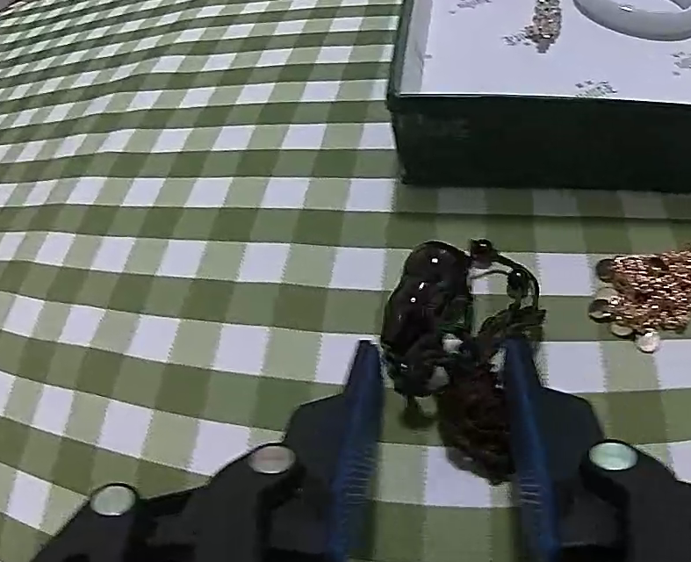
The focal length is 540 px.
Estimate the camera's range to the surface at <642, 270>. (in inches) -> Around 5.1 inches.
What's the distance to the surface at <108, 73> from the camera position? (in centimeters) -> Around 25.4 centimeters.
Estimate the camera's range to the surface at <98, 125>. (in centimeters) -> Around 22.2 centimeters.
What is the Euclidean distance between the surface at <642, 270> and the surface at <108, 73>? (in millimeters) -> Around 266 millimeters.
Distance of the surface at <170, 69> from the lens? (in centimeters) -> Around 23.9 centimeters.
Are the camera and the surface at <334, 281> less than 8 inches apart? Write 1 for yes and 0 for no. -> 1
